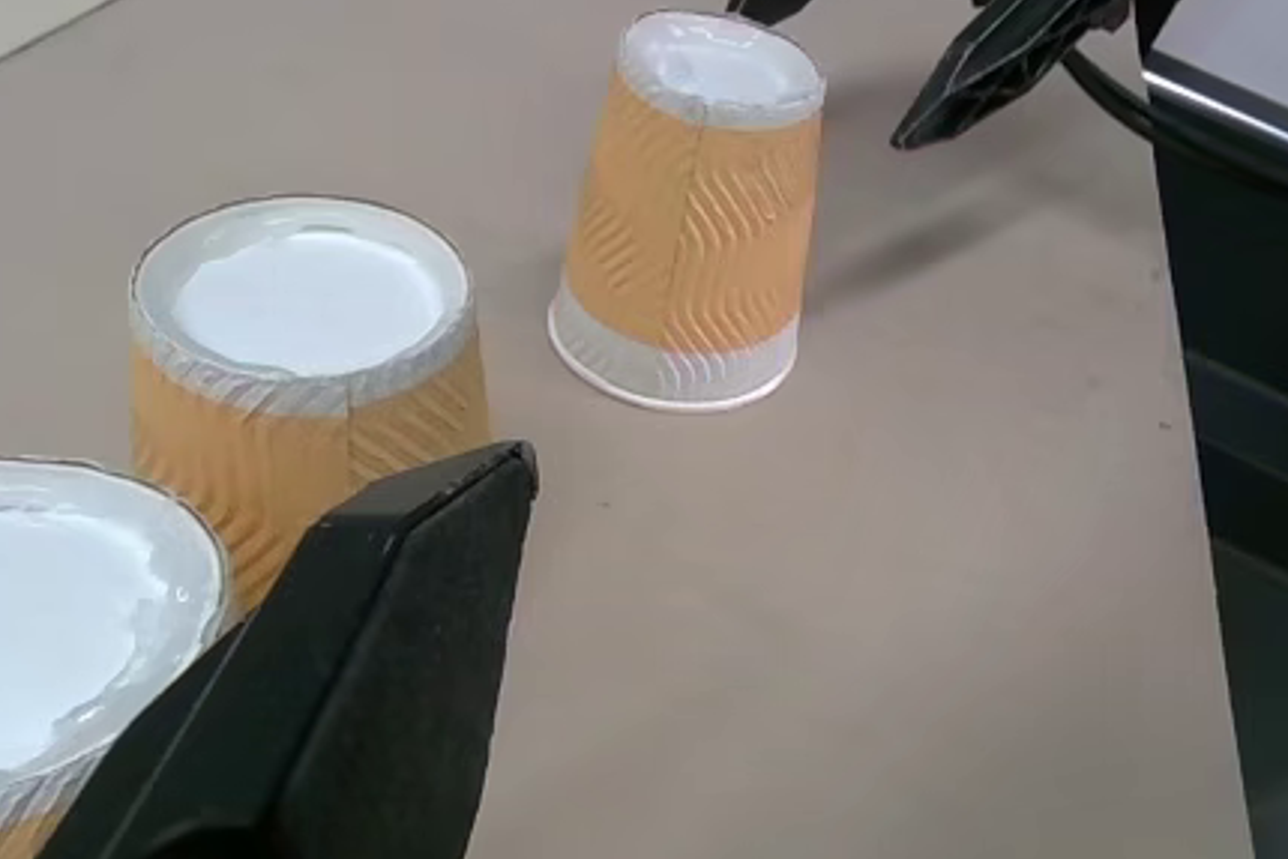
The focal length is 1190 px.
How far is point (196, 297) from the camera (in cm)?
20.6
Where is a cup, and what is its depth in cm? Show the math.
Position in the image: (681, 300)
Edge pixels: (663, 410), (712, 15)
Size in pixels = √((712 − 663)² + (410 − 15)²) = 398 px
True size ≈ 11.2 cm
Depth = focal length × true size / size in pixels = 1190 × 11.2 / 398 = 33.5 cm
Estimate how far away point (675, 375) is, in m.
0.341
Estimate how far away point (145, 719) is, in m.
0.064
